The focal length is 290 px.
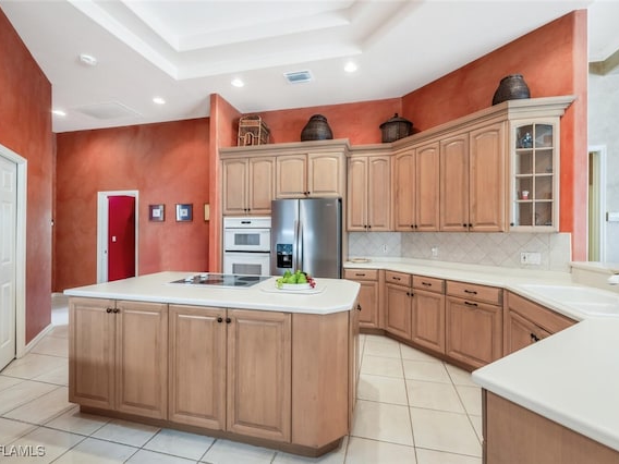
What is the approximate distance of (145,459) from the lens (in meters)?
1.72

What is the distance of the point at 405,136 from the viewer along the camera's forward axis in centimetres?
381

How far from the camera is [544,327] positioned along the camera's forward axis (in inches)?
74.8

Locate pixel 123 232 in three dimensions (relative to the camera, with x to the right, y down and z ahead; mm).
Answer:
(-3671, 11, 5949)

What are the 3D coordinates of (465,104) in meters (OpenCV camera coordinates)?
(1.79, -1.46, 3.31)

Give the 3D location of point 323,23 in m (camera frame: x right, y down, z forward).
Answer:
(0.14, -2.04, 2.88)

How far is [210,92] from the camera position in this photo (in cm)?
398

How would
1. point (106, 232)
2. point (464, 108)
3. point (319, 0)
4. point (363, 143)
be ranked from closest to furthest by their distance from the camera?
point (319, 0)
point (464, 108)
point (363, 143)
point (106, 232)

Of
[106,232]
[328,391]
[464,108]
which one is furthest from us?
[106,232]

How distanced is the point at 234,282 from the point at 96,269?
15.0 feet

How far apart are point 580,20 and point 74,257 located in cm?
768

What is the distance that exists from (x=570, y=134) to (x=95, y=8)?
4.24m

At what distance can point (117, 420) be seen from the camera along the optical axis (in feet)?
6.78

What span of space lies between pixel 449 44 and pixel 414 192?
1.53 meters

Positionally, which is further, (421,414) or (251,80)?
(251,80)

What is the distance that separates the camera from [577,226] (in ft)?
8.12

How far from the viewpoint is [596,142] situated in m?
3.30

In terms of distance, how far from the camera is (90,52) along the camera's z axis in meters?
3.10

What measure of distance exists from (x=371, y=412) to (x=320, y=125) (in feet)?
10.7

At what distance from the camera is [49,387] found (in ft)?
8.36

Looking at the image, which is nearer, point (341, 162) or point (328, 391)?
point (328, 391)

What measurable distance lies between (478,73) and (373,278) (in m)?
2.59
